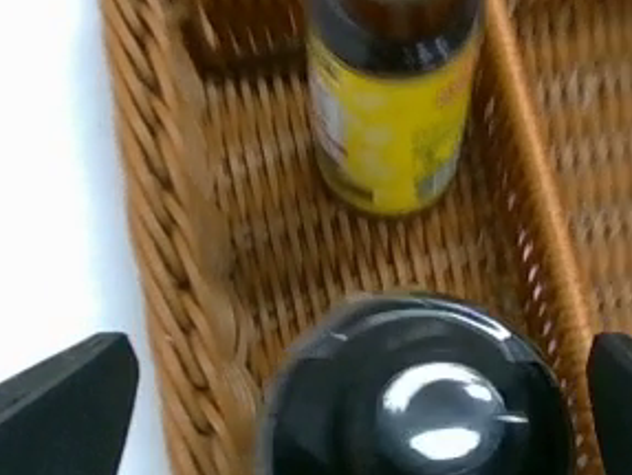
For this image, determine the depth of the black-capped dark sauce bottle located at (x=417, y=451). Measure in millimeters. Reply in plain English.
Roughly 142 millimeters.
Let me know the depth of the surface at (x=263, y=84). Measure in millimeters. Reply in plain English.
About 290 millimeters from the camera.
How far is the yellow-labelled dark bottle located at (x=397, y=5) from where the picture was taken (millimeters)? Reply in plain English.
Close to 162 millimeters.
From the camera's point of view, is the wicker tray located at (x=170, y=269) or the surface at (x=353, y=289) farther away? Reply in plain English.
The surface at (x=353, y=289).
Need to know the nearer one: the surface at (x=203, y=119) or the surface at (x=344, y=42). Reply in plain English.
the surface at (x=344, y=42)
Give the depth of the surface at (x=569, y=67) relative to the camera. Measure in millimeters. Reply in plain English.
288 millimeters or so.
